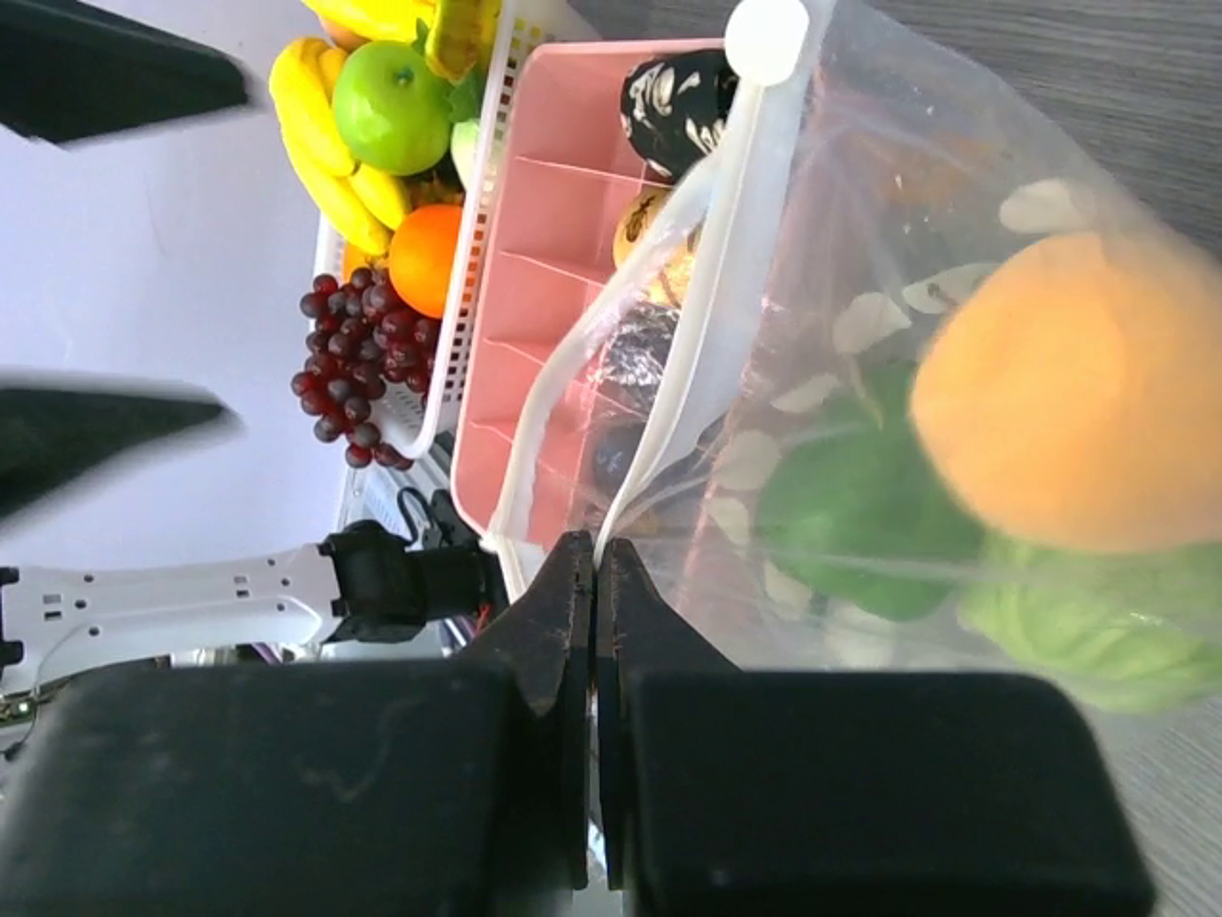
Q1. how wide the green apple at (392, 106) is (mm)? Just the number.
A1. 76

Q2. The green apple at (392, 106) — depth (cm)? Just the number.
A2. 45.7

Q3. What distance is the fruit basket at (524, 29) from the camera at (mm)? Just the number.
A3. 436

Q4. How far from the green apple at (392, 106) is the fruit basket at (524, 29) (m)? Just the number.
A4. 0.093

